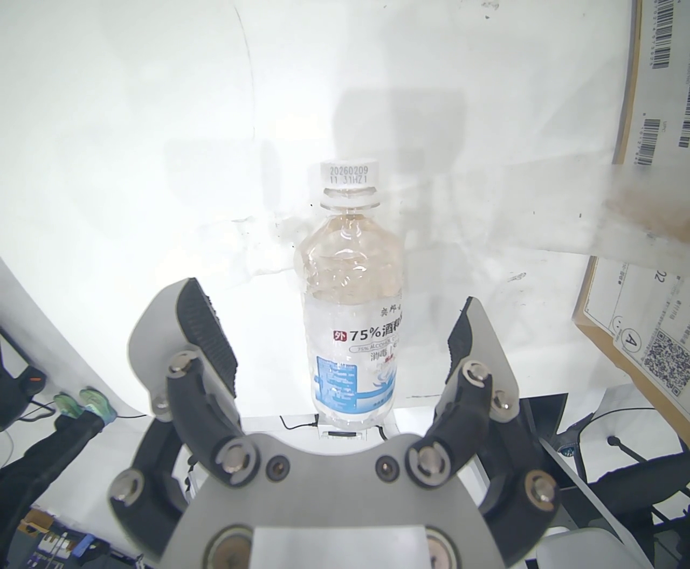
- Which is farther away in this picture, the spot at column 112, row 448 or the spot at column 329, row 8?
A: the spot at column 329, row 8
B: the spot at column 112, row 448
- B: the spot at column 112, row 448
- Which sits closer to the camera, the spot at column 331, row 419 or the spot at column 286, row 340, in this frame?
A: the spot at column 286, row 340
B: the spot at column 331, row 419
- B: the spot at column 331, row 419
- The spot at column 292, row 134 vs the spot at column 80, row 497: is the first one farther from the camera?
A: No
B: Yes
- A: No
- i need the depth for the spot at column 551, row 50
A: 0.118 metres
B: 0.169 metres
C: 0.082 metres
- A: 0.118 metres
